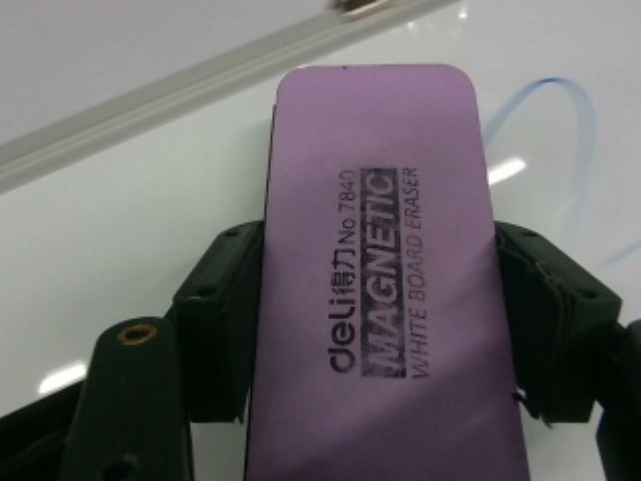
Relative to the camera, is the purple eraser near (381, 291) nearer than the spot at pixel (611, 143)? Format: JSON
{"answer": true}
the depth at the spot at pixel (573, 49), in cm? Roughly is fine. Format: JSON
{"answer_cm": 15}
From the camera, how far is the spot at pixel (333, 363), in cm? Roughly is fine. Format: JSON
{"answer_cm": 8}
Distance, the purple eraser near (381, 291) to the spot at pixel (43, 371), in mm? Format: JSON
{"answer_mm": 96}
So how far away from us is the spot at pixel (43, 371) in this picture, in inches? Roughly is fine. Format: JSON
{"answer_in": 5}
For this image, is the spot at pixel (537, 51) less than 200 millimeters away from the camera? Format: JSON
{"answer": true}
